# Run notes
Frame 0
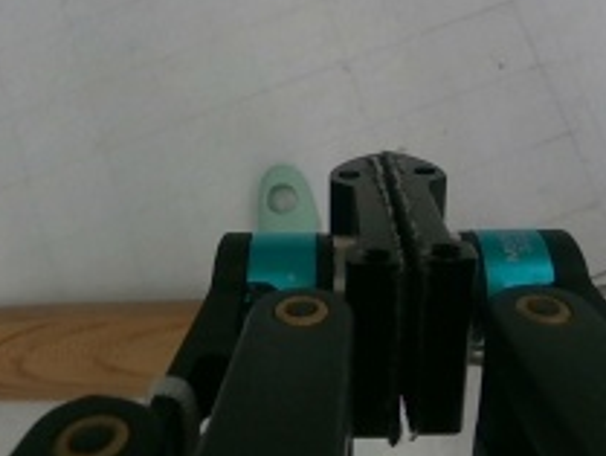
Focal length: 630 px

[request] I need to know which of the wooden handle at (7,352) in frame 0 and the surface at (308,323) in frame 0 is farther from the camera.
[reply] the wooden handle at (7,352) in frame 0
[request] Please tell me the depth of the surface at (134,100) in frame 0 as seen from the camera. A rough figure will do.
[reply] roughly 7 inches
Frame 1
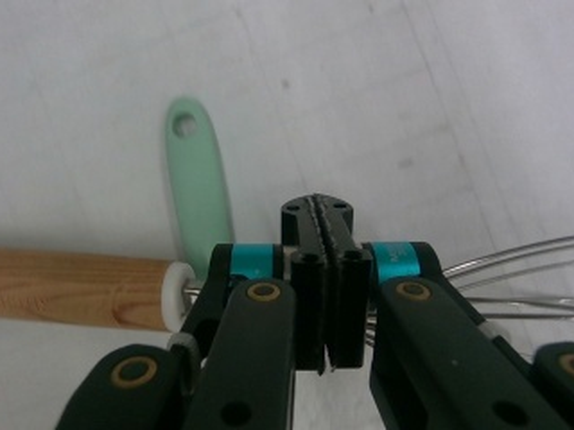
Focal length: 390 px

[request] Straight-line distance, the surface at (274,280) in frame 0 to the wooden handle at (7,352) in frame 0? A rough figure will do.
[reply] roughly 4 inches
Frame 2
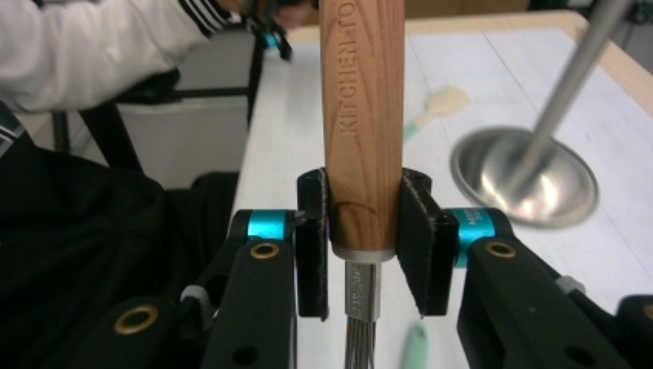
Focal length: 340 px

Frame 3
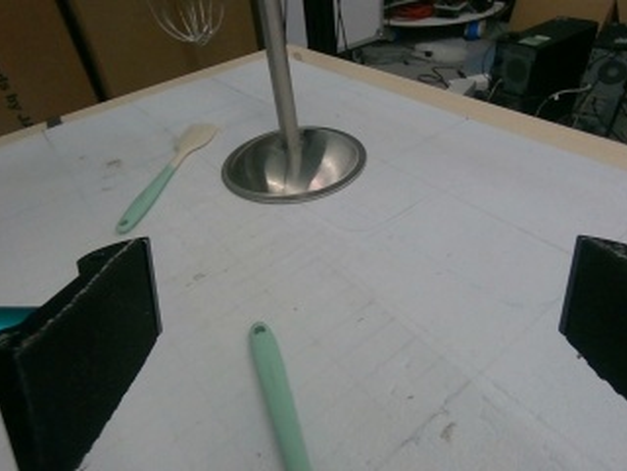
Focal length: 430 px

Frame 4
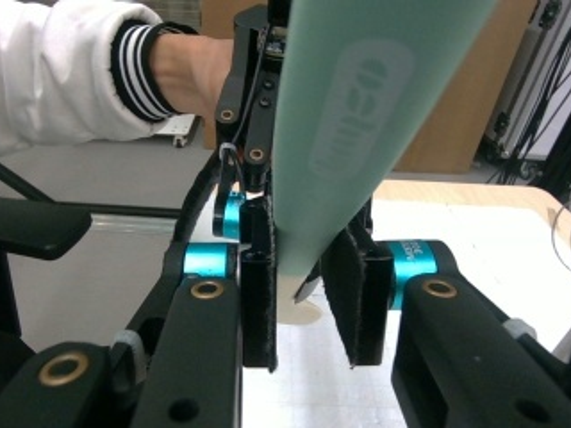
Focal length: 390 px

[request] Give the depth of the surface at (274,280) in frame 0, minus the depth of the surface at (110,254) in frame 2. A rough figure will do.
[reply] -12 inches
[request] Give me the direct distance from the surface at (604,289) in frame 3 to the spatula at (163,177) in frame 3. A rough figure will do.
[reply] roughly 17 inches
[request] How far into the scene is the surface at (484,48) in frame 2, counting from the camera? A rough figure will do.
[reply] roughly 21 inches
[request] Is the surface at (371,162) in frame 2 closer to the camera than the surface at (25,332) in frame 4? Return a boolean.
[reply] true
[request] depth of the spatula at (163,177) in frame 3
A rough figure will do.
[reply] roughly 17 inches
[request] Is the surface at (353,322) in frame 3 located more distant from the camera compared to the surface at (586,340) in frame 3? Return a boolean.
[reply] true
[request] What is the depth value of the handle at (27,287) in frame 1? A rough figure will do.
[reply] roughly 4 inches
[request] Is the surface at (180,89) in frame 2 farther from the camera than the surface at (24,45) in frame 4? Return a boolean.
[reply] true
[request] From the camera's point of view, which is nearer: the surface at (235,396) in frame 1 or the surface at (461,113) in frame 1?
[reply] the surface at (235,396) in frame 1
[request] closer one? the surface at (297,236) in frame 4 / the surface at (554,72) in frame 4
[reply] the surface at (297,236) in frame 4
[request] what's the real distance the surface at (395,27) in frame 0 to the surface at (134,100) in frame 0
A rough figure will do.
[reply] roughly 3 inches
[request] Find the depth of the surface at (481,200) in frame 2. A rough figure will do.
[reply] roughly 13 inches
